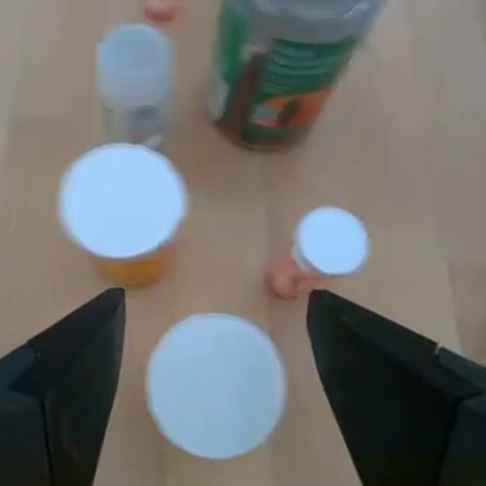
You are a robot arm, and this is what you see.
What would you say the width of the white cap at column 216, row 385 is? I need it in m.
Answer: I'd estimate 0.044 m.
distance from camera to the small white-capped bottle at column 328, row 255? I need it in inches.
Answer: About 6.3 in.
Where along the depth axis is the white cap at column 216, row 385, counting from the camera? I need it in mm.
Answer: Estimated at 138 mm.
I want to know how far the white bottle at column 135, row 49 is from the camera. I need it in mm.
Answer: Its depth is about 184 mm.
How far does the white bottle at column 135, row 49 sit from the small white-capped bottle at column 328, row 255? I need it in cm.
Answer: Straight line: 11.6 cm.
